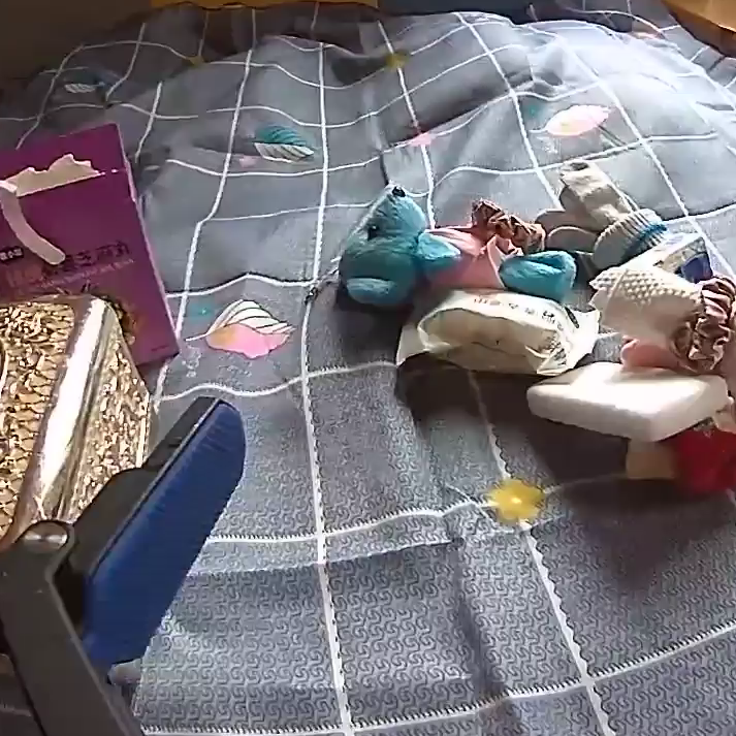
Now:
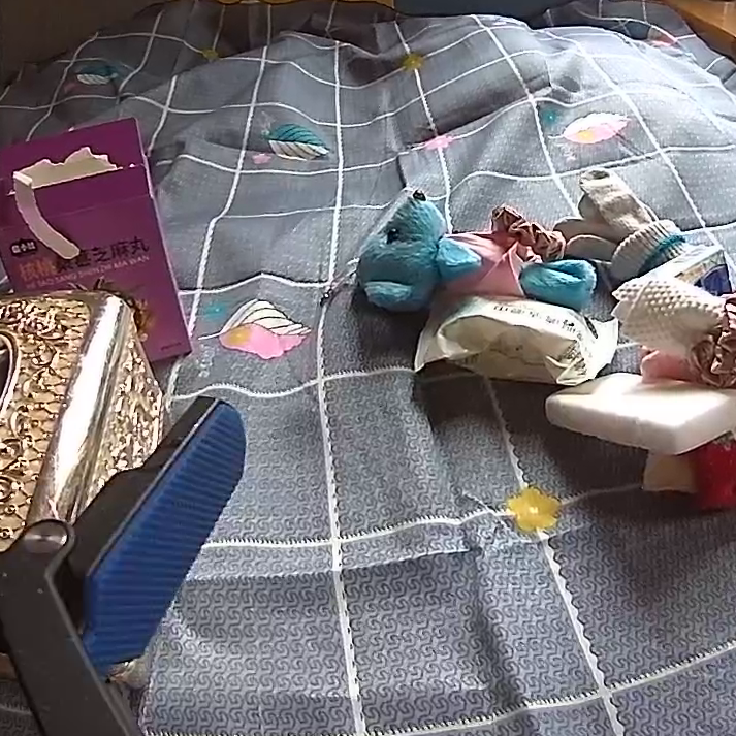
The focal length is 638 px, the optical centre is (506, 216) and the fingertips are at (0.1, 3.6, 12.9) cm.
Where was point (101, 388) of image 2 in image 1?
[86, 388]
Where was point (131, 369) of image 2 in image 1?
[116, 369]
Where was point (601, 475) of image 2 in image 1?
[584, 464]
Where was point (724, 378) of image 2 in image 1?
[702, 364]
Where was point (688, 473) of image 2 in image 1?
[668, 460]
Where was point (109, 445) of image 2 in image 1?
[95, 443]
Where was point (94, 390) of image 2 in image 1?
[79, 390]
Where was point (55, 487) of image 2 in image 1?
[41, 485]
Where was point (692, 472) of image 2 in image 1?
[673, 459]
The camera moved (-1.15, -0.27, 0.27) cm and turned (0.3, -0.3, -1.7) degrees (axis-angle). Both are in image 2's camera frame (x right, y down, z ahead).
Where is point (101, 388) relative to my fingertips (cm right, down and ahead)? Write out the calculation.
In image 1: (86, 388)
Lens distortion: too large to triangulate
Depth by eye ≈ 22.2 cm
Right of the camera ≈ -17.1 cm
Down from the camera ≈ 7.3 cm
From the fingertips = (right, down, depth) - fingertips = (-17.1, 7.3, 22.2) - (0.1, 3.6, 12.9) = (-17.2, 3.7, 9.3) cm
Between the fingers? no
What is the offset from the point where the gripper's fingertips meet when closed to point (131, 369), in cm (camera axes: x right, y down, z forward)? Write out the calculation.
In image 1: (116, 369)
Lens distortion: too large to triangulate
Depth by eye ≈ 25.8 cm
Right of the camera ≈ -17.8 cm
Down from the camera ≈ 7.3 cm
From the fingertips = (right, down, depth) - fingertips = (-17.8, 7.3, 25.8) - (0.1, 3.6, 12.9) = (-17.9, 3.7, 12.9) cm
Between the fingers? no
